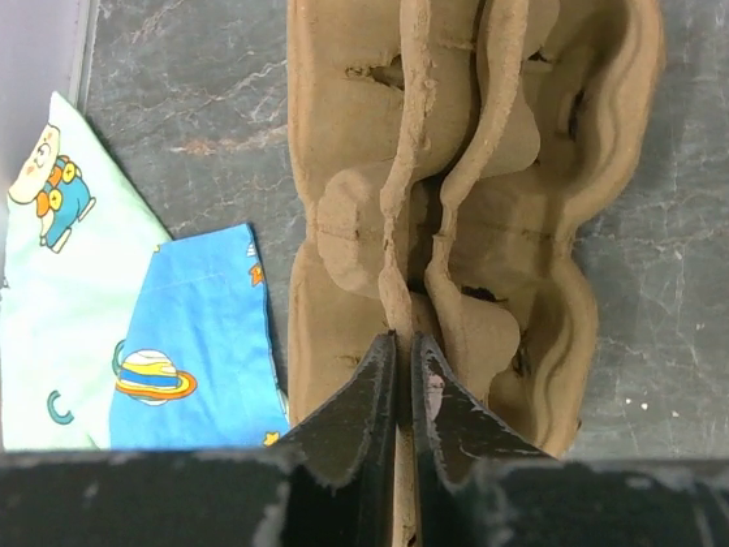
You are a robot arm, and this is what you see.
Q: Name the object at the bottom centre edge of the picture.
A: dark gripper fingers
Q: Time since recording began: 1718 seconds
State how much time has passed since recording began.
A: 1718 seconds have passed since recording began.
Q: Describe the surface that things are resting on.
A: It is a dark grey, stone-like surface with lighter veins and marks.
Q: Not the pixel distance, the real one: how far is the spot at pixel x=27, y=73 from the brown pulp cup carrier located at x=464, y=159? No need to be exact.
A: 439 millimeters
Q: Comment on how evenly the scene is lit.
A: The scene is fairly evenly lit, with only soft shadows.
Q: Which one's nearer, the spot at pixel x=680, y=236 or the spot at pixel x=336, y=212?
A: the spot at pixel x=336, y=212
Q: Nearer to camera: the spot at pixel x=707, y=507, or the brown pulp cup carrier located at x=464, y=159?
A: the spot at pixel x=707, y=507
